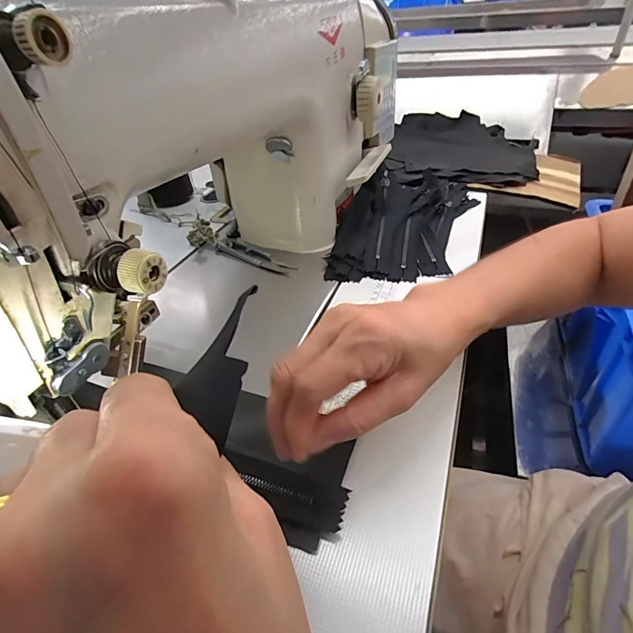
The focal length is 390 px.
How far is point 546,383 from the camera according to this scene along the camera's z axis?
59.5 cm

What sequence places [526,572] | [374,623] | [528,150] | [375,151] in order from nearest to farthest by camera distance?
[374,623] → [526,572] → [375,151] → [528,150]

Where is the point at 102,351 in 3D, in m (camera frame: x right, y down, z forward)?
(-0.114, 0.019, 0.206)

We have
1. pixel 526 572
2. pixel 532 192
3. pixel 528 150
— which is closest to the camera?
pixel 526 572

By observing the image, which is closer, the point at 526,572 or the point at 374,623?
the point at 374,623

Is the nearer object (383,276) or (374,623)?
(374,623)

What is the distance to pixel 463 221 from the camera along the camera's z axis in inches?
18.22

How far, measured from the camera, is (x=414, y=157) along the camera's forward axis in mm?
565

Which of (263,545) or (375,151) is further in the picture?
(375,151)

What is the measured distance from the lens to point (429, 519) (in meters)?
0.204

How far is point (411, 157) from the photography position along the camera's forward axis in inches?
22.23

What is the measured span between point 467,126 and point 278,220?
396mm

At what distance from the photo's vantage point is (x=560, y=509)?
1.143 feet

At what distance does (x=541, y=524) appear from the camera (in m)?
0.342

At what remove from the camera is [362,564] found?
0.622 feet

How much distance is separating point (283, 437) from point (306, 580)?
0.070 meters

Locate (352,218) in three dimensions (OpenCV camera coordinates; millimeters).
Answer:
(41, -112, 444)

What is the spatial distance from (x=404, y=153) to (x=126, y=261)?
1.650 feet

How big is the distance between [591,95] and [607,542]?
3.175ft

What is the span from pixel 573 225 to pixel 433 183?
22.1cm

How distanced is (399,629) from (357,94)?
0.416 meters

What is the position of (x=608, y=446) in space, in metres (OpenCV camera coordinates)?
(0.331, 0.148, 0.438)

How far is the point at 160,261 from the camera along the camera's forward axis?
17.6 cm
